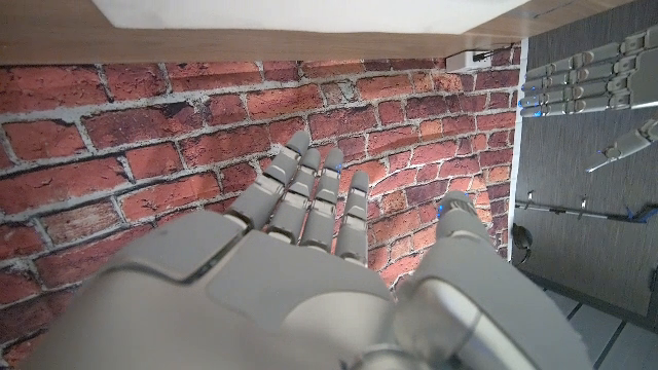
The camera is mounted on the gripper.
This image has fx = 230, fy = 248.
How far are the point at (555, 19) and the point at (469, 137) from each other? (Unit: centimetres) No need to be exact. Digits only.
35
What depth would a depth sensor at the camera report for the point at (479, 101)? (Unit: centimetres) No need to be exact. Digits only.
87
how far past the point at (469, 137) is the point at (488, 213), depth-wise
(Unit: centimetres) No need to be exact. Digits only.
13
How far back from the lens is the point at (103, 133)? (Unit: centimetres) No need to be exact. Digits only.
44
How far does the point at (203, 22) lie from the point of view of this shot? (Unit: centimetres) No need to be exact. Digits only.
30
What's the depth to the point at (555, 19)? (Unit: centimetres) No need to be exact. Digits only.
57
